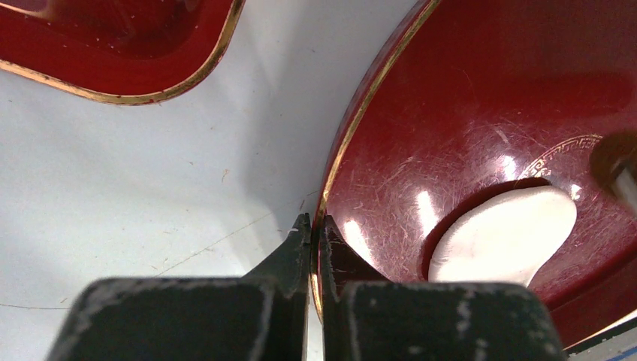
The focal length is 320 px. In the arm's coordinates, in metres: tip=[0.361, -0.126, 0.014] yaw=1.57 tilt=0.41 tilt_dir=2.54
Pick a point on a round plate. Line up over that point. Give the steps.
Round plate: pixel (466, 113)
Spot straight below the gripper: (316, 220)
Error right in the image ~ 0.068 m
Error up in the image ~ 0.046 m
Image right, in the arm's axes = (cos(yaw), sin(yaw)) = (cos(1.57), sin(1.57)) = (0.001, 1.000)
Image up, in the arm's axes = (-sin(yaw), cos(yaw)) = (-1.000, 0.001)
Move = error right * image right + error up * image up = 0.068 * (0.001, 1.000) + 0.046 * (-1.000, 0.001) = (-0.046, 0.068) m
New position = tip + move = (0.361, -0.126) + (-0.046, 0.068) = (0.315, -0.058) m
Distance to move = sqrt((-0.046)**2 + 0.068**2) = 0.082 m
Lined up before moving (within 0.02 m)? 0.082 >= 0.02, so no
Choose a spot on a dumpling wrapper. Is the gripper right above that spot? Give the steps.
Dumpling wrapper: pixel (510, 230)
Spot straight below the gripper: (316, 220)
Error right in the image ~ 0.111 m
Error up in the image ~ -0.025 m
Image right, in the arm's axes = (cos(yaw), sin(yaw)) = (cos(1.57), sin(1.57)) = (0.001, 1.000)
Image up, in the arm's axes = (-sin(yaw), cos(yaw)) = (-1.000, 0.001)
Move = error right * image right + error up * image up = 0.111 * (0.001, 1.000) + (-0.025) * (-1.000, 0.001) = (0.025, 0.111) m
New position = tip + move = (0.361, -0.126) + (0.025, 0.111) = (0.386, -0.015) m
Distance to move = sqrt(0.025**2 + 0.111**2) = 0.114 m
Lined up (within 0.02 m)? 0.114 >= 0.02, so no
